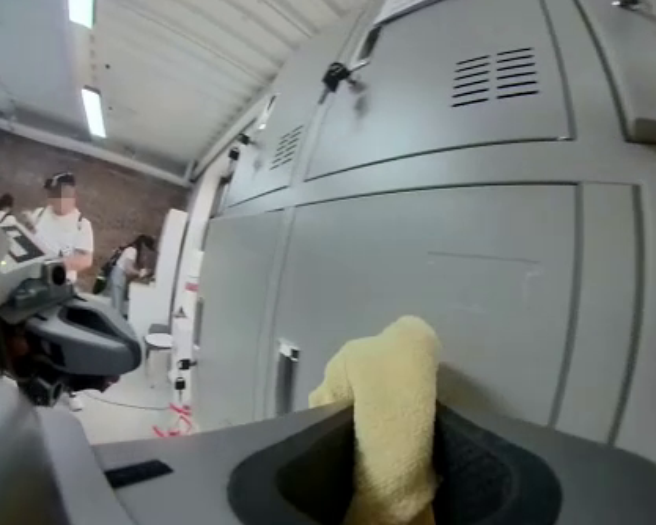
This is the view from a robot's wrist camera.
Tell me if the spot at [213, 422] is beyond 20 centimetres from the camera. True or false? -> true
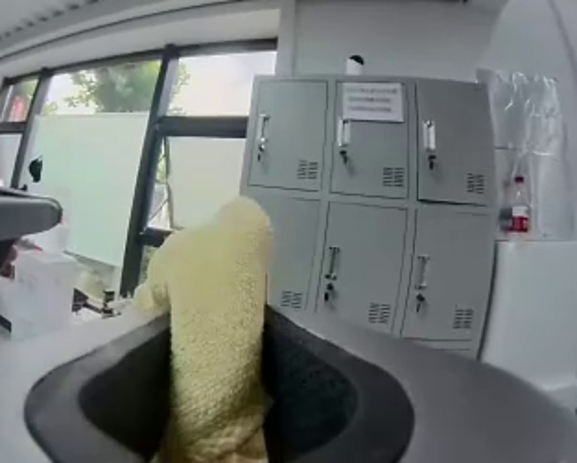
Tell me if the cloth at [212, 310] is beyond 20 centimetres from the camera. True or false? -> false
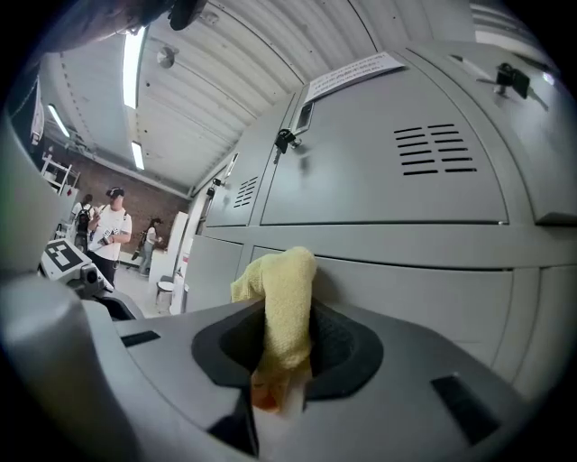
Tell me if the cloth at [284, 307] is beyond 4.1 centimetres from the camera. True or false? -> true
